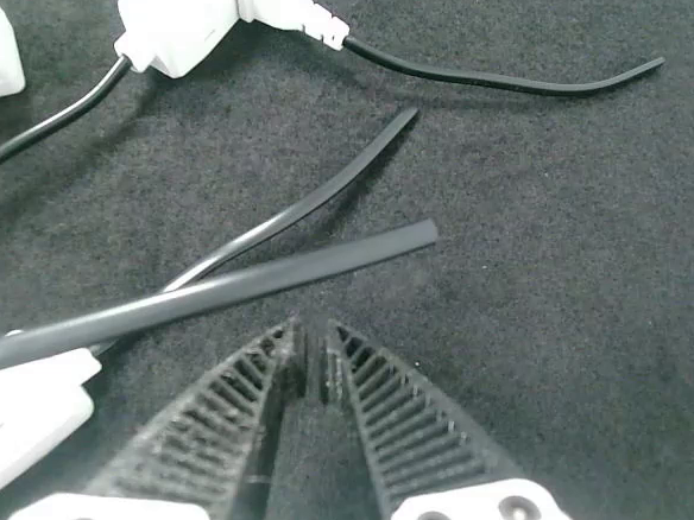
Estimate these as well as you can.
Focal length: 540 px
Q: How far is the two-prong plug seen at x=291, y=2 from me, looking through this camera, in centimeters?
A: 17.8cm.
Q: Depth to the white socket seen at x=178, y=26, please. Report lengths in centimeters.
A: 16.5cm.
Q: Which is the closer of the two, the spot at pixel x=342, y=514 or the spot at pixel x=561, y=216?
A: The spot at pixel x=342, y=514.
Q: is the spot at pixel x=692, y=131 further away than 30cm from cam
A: No.
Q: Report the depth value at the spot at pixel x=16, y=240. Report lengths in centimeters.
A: 16.2cm.
